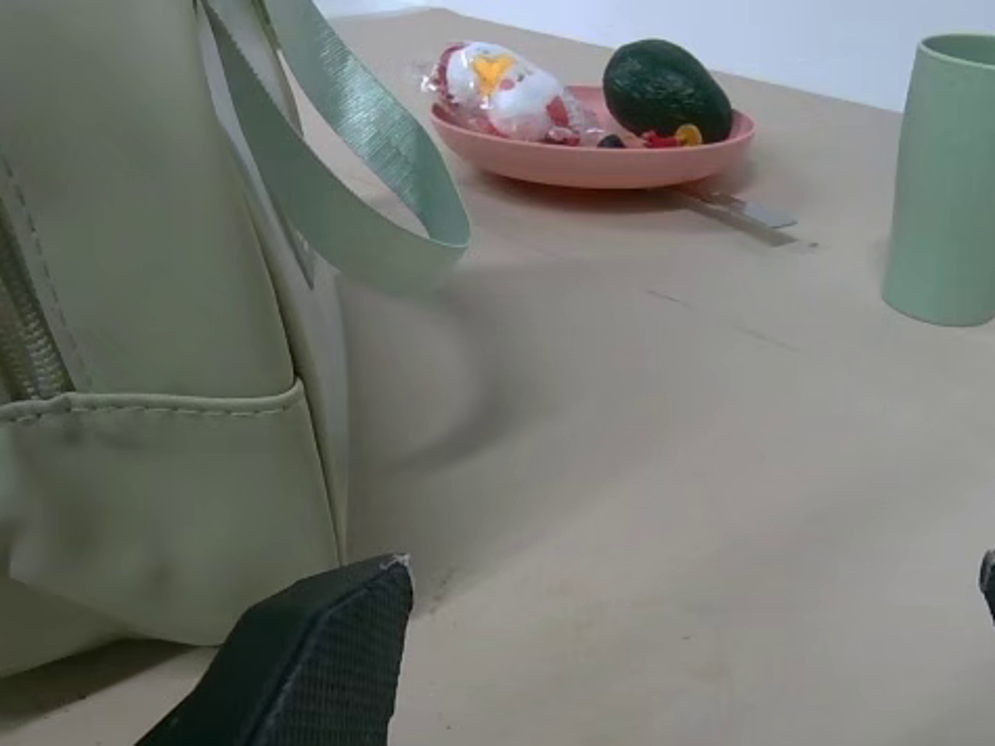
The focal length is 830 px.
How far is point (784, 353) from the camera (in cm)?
32.4
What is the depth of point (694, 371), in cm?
30.9
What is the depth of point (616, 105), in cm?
51.1
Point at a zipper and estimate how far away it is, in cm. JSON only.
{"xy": [13, 325], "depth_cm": 13.8}
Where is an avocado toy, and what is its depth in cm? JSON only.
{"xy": [660, 91], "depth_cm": 49.8}
